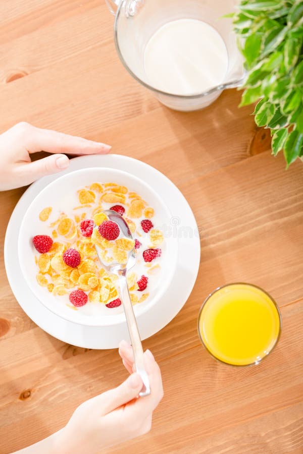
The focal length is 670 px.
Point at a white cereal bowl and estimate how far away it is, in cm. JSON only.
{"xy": [66, 204], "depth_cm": 68.2}
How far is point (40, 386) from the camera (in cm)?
70.8
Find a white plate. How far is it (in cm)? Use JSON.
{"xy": [145, 319], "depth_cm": 68.0}
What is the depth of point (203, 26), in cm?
66.1
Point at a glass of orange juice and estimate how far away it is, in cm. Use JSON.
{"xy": [239, 324], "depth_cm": 69.3}
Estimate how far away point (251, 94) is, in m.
0.503
